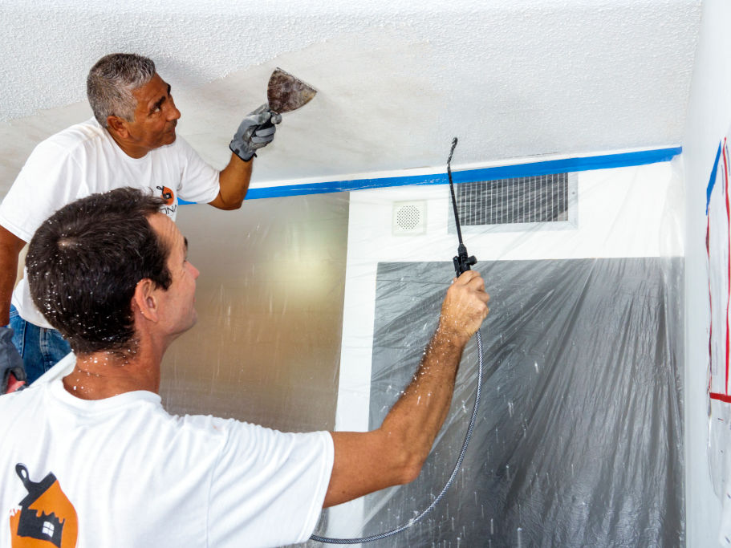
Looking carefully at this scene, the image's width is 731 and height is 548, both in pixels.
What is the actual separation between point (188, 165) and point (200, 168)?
4 centimetres

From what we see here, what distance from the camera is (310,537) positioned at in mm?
1064

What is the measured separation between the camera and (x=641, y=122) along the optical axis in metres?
1.78

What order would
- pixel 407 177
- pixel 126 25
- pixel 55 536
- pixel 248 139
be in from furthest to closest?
pixel 407 177 → pixel 248 139 → pixel 126 25 → pixel 55 536

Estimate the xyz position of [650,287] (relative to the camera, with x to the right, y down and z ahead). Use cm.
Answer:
(80, 4, 181)

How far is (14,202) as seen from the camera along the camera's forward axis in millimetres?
1502

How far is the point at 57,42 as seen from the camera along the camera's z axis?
5.28 feet

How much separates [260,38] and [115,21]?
1.12 feet

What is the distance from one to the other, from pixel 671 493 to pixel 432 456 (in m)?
0.66

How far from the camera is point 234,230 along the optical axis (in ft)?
8.28

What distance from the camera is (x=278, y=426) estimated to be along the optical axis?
225 cm

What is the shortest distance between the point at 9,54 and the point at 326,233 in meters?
1.14

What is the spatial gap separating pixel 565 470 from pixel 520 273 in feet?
1.93

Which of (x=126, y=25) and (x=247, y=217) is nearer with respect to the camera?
(x=126, y=25)

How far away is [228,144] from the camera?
2236 mm

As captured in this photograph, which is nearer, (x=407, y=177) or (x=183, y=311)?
(x=183, y=311)

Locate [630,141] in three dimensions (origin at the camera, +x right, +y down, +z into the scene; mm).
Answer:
(783, -392, 1904)

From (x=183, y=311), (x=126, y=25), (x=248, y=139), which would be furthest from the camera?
(x=248, y=139)

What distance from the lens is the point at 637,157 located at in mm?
1922

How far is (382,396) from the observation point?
2.11 meters

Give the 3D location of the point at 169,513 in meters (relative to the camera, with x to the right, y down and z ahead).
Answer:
(-0.28, 0.35, 0.92)

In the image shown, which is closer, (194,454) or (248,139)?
(194,454)

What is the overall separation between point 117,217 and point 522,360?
128cm
